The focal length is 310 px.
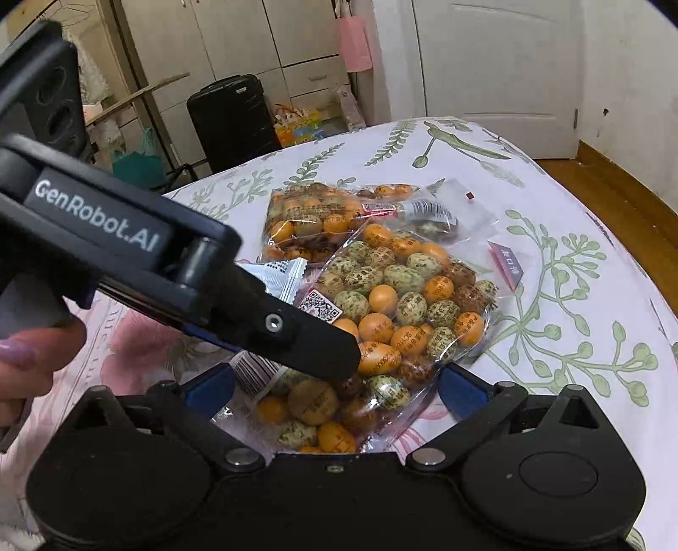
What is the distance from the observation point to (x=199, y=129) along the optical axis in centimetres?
131.8

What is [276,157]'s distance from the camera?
0.420 m

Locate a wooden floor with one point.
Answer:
(614, 190)

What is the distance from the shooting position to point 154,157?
1365mm

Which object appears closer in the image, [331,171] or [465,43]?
[331,171]

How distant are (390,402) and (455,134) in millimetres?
371

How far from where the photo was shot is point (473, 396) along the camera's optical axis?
0.095m

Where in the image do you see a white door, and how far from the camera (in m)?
(496,59), 0.909 m

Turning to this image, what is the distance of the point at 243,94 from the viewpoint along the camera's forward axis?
1.252 meters

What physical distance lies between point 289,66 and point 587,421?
1.877 meters

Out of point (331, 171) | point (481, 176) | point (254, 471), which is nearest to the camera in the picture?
point (254, 471)

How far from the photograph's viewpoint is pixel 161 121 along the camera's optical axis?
1359mm

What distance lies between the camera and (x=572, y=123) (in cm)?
107.6

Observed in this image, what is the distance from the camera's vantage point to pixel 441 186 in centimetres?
26.5

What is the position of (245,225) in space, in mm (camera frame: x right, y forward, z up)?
(-87, 295, 65)

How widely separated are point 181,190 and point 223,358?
0.389 metres

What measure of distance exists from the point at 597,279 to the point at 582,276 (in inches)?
0.52

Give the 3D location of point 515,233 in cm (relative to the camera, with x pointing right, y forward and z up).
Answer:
(13.5, 20.4, 4.3)

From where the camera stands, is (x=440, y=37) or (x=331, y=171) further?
(x=440, y=37)

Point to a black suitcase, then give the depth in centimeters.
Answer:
(229, 123), 133.9 centimeters
